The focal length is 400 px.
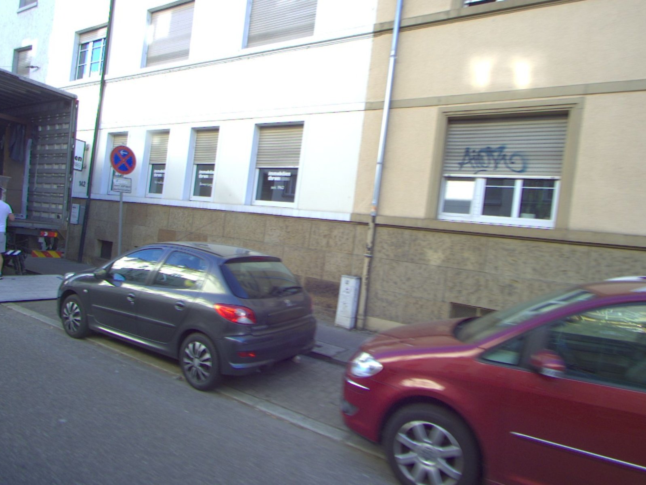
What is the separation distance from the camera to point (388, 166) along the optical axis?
24.0 feet

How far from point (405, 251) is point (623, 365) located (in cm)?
381

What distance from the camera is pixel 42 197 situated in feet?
30.9

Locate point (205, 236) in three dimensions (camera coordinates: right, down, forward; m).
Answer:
(-2.79, -0.13, 9.48)

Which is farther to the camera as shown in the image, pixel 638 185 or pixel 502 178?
pixel 502 178

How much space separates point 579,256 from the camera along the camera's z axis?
18.8ft

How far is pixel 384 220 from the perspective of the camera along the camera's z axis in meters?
7.16

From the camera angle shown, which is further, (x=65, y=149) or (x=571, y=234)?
(x=65, y=149)

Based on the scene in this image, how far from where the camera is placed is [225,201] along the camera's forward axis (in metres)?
9.27

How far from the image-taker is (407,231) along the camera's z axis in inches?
276

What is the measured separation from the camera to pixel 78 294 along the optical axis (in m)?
5.13

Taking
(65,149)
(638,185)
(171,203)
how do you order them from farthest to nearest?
(171,203), (65,149), (638,185)

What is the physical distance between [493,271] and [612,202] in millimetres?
1800

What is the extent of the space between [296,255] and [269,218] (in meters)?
1.05

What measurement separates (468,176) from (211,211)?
574 cm

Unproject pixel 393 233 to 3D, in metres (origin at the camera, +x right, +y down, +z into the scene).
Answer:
(1.25, -0.16, 7.12)

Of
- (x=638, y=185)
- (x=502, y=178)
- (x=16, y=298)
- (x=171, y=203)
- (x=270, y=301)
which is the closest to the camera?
(x=270, y=301)

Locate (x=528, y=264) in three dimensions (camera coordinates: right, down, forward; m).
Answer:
(3.11, 0.32, 6.06)

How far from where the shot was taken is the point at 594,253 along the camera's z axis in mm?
5637

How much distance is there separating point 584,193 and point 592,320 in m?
4.14

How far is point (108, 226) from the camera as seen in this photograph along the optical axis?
11.5 metres

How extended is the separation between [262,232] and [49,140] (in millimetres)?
5582

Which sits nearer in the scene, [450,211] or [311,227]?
[450,211]
